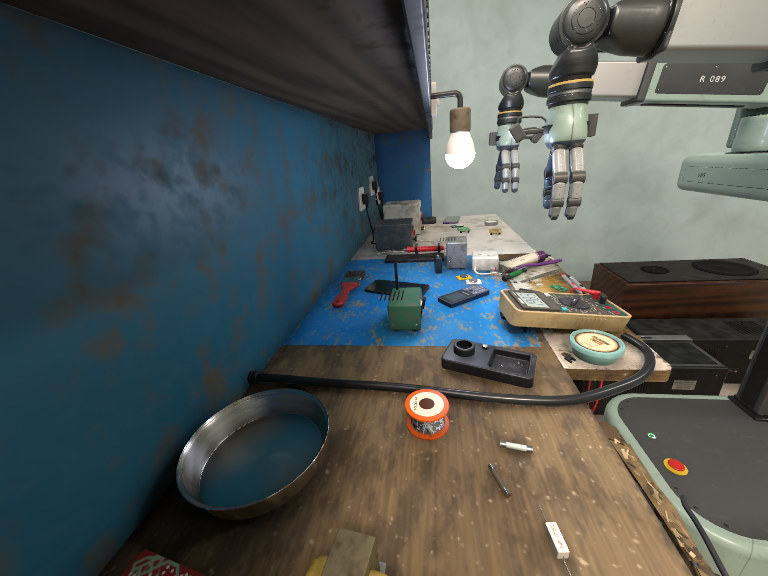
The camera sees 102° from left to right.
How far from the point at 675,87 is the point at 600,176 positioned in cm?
163.2

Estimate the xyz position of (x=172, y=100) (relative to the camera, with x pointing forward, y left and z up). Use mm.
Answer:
(347, 234, 207)

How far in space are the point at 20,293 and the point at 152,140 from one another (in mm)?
187

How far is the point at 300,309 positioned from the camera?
2.159ft

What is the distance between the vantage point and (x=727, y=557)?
667 millimetres

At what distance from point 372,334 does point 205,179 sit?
359 mm

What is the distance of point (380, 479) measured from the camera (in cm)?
31.9

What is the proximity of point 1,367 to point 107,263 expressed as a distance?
101mm

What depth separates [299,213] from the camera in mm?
665

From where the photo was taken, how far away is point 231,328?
437 mm

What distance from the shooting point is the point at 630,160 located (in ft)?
6.589

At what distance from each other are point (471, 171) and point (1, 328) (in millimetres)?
2295

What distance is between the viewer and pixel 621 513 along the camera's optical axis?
10.68 inches

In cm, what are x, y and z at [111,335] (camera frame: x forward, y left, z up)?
(27.6, 24.0, -4.2)

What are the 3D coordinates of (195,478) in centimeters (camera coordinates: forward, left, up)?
(31.8, 19.1, -19.3)

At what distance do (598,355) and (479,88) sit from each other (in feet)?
6.787

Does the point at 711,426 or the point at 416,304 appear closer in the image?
the point at 416,304

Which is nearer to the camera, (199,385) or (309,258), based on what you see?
(199,385)

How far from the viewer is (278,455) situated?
34.2 centimetres

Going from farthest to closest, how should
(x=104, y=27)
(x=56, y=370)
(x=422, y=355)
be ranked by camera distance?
1. (x=422, y=355)
2. (x=104, y=27)
3. (x=56, y=370)

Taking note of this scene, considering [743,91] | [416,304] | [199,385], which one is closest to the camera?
[199,385]

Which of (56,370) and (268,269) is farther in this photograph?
(268,269)

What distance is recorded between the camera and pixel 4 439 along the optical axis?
20.7cm
